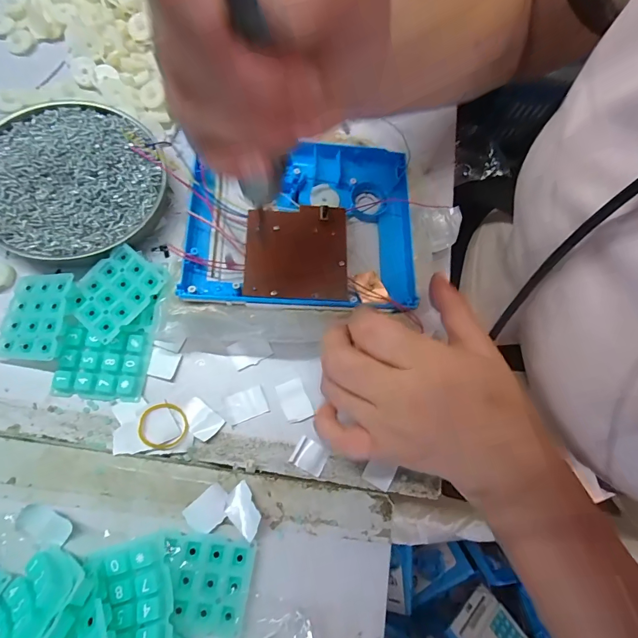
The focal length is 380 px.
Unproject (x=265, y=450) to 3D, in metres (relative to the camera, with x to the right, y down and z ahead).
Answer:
(-0.037, 0.092, 0.263)

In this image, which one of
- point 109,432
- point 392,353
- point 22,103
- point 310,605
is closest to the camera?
point 392,353

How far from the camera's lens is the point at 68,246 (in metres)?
0.269

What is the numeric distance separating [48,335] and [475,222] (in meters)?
0.404

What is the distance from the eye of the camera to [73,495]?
0.230 m

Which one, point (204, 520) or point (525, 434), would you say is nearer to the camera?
point (525, 434)

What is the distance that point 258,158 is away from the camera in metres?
0.139

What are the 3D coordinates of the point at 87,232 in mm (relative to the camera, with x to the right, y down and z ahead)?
(-171, -64, 277)

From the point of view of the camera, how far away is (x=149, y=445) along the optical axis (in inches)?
9.56

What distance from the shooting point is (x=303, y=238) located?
272 millimetres

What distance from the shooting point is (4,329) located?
255mm

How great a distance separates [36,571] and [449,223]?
0.341 metres

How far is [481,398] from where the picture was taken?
199mm

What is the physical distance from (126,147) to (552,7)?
33.0cm

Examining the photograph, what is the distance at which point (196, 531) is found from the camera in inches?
9.02

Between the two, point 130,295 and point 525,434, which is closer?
point 525,434

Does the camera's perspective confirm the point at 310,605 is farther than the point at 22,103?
No

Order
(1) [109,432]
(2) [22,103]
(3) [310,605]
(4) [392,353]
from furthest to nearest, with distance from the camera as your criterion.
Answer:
(2) [22,103], (1) [109,432], (3) [310,605], (4) [392,353]

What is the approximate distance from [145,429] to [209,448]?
44 mm

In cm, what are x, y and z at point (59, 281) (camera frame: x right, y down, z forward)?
(-17.7, -2.6, 25.5)

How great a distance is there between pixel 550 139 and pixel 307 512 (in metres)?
0.287

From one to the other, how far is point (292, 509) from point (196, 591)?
0.069 metres

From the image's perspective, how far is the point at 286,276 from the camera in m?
0.262
